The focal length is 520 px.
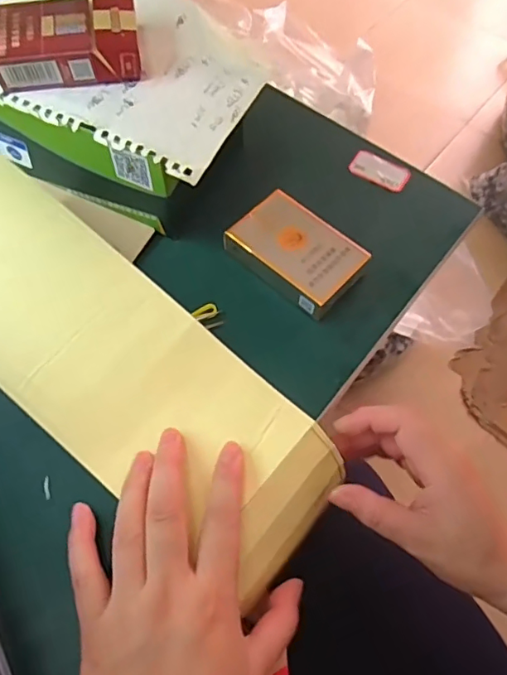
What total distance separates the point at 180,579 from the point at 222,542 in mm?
28

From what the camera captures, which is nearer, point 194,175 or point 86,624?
point 86,624

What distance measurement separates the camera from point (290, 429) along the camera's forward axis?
32.4 centimetres

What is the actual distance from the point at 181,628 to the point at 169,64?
33.9cm

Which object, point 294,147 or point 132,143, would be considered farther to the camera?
point 294,147

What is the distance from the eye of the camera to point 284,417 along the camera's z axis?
0.33m

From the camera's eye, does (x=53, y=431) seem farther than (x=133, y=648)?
Yes

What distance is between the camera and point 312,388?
0.34m

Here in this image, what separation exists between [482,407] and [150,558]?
3.181 feet

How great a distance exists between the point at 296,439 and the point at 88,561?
132mm

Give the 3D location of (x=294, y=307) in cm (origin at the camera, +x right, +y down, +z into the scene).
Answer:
(2.8, -2.1, 35.9)

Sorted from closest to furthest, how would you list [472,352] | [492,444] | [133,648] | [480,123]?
1. [133,648]
2. [492,444]
3. [472,352]
4. [480,123]

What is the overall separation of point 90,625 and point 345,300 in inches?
9.66

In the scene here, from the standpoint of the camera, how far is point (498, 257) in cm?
125.3

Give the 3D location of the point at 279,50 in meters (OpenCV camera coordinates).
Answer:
(0.051, -0.560, 1.010)

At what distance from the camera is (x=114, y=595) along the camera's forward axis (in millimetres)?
263

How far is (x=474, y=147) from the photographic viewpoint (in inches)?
56.25

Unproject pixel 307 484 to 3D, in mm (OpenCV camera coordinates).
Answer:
(34, 91, 325)

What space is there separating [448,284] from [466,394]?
0.27 meters

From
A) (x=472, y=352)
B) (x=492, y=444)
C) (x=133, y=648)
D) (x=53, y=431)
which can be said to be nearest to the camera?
(x=133, y=648)

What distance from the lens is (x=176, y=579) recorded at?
0.26 m

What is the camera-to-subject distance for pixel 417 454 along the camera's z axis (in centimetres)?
31.2

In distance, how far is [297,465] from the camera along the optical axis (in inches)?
12.59
